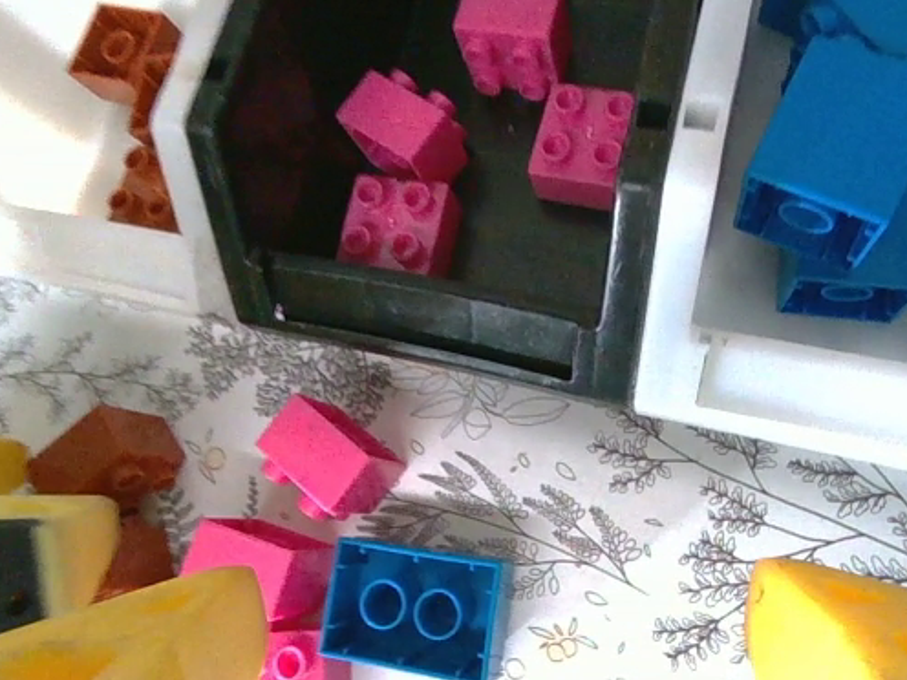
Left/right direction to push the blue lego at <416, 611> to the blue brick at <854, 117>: right.
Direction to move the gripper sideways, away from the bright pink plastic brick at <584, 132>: left.
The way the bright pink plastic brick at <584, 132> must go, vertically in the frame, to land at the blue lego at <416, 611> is down.
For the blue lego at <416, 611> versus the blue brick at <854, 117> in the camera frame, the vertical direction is down.
